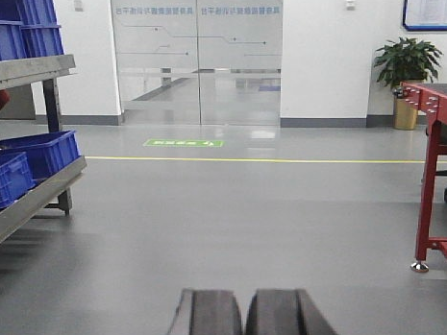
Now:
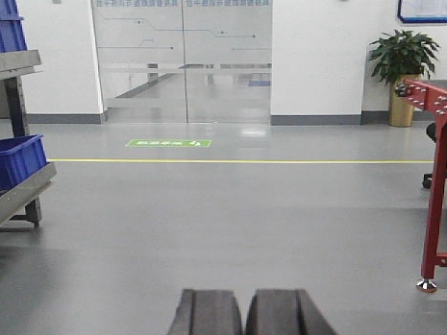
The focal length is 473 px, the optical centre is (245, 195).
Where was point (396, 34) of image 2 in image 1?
[400, 41]
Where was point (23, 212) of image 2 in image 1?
[56, 201]
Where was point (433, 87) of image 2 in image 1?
[425, 89]
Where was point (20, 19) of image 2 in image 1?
[58, 27]
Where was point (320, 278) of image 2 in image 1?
[324, 260]
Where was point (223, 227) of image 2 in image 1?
[236, 216]
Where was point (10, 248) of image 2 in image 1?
[45, 231]
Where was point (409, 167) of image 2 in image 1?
[411, 166]
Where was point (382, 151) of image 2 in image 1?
[385, 152]
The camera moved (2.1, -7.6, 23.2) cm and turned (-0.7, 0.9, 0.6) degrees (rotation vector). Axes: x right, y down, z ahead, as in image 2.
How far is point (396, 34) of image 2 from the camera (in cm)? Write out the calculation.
Match in image 1: (400, 41)
Lens distortion: small
Corrected for the turn = (400, 41) rotated by (0.7, -0.9, -0.6) degrees = (391, 34)
Parallax in x = 391 - 396 = -5 px, too small to triangulate
Depth ≈ 482.5 cm
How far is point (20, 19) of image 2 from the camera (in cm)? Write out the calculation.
Match in image 1: (58, 27)
Lens distortion: small
Corrected for the turn = (58, 27) rotated by (0.7, -0.9, -0.6) degrees = (47, 21)
Parallax in x = 47 - 20 = 27 px
Pixels from centre = 47 - 245 = -198 px
Depth = (focal length × move right - pixels from centre × move ahead) / parallax = (473 × 2.1 - (-198) × 23.2) / 27 = (993.3 - (-4593.6)) / 27 = 5586.9 / 27 = 206.9 cm
